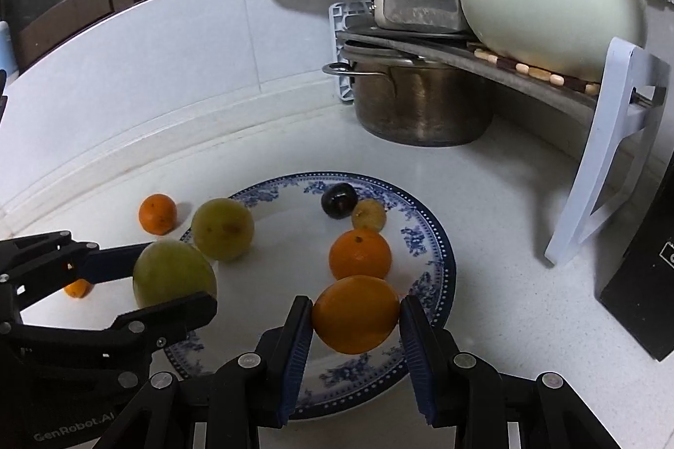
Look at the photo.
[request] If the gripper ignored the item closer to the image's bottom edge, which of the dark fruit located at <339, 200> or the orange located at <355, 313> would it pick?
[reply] The dark fruit
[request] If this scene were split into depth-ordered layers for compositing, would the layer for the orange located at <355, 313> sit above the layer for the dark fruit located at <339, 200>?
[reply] Yes
